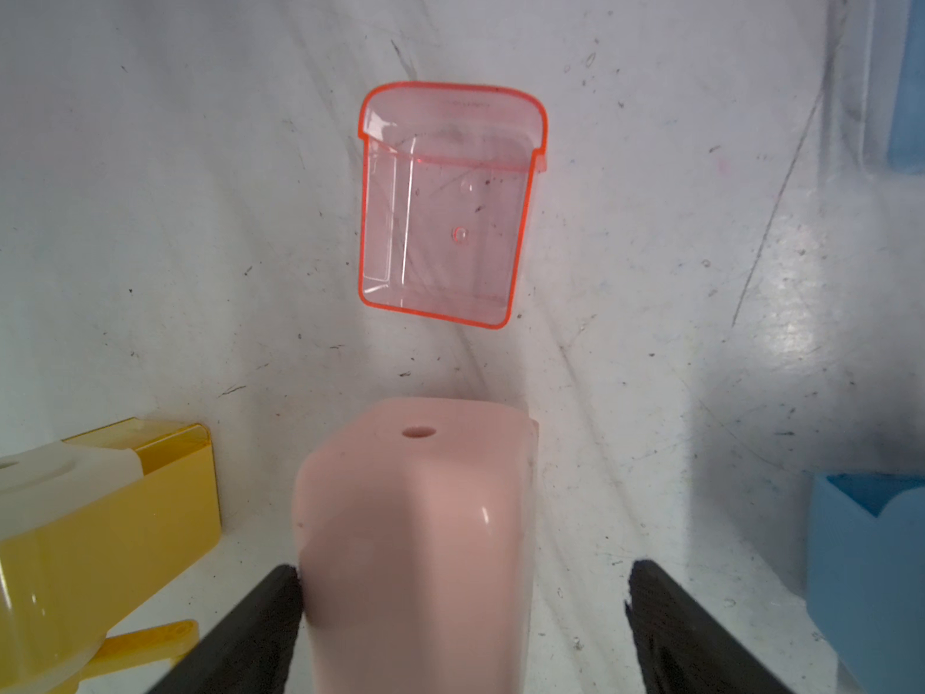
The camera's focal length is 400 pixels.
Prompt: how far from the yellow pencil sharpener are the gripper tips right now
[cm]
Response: About 13.6 cm

